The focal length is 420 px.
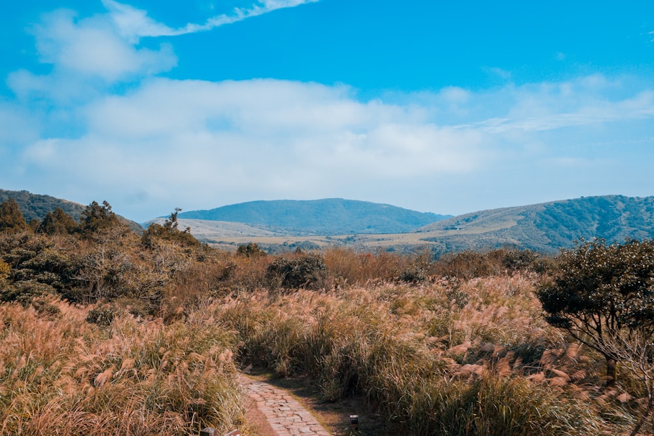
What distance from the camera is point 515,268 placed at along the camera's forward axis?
17891 millimetres

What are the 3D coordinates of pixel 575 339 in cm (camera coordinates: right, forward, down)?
(387, 657, 190)

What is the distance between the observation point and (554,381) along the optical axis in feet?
15.4

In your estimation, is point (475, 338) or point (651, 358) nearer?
point (651, 358)

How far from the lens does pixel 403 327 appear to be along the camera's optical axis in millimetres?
7430

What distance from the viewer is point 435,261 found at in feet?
64.5

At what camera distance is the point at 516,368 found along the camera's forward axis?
5777mm

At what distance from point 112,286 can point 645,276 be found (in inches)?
610

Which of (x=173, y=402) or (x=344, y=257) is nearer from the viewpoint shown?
(x=173, y=402)

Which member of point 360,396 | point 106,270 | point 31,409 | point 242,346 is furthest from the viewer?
point 106,270

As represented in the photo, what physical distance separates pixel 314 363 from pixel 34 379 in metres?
4.47

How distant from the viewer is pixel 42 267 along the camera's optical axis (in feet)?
52.8

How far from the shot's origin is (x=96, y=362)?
6.09 m

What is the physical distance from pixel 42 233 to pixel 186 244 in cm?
801

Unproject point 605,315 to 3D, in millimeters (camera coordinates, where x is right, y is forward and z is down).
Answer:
(3686, 5566, 1288)

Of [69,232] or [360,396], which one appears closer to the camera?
[360,396]

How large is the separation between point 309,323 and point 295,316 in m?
0.69

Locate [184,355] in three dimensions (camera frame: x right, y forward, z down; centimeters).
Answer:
(-225, 665, 218)

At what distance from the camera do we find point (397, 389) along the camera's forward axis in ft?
19.1

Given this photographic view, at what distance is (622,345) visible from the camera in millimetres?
4977

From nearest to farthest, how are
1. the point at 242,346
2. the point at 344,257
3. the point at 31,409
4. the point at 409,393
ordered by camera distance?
the point at 31,409, the point at 409,393, the point at 242,346, the point at 344,257

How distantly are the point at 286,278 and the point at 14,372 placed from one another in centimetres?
1087

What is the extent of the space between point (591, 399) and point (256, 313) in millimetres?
7494
